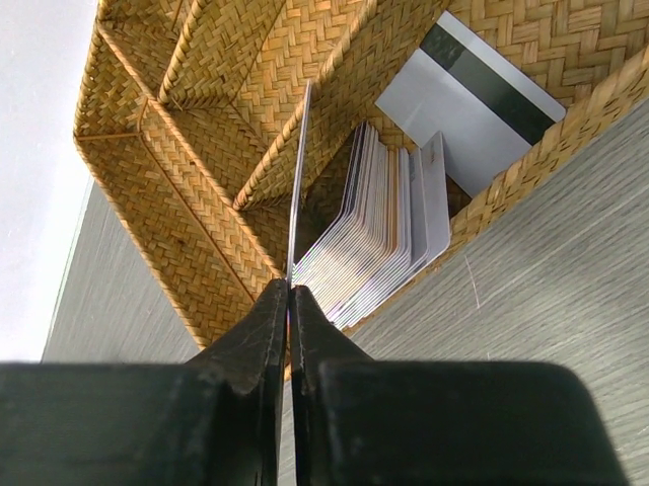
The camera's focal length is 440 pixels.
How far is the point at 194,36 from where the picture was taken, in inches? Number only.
9.4
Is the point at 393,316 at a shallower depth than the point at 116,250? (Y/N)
Y
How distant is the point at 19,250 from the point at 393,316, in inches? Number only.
19.3
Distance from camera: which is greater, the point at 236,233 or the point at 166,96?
point at 236,233
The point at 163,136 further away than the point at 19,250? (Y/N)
N
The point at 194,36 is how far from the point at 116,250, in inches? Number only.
11.9
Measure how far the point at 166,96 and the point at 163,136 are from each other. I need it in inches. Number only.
4.6
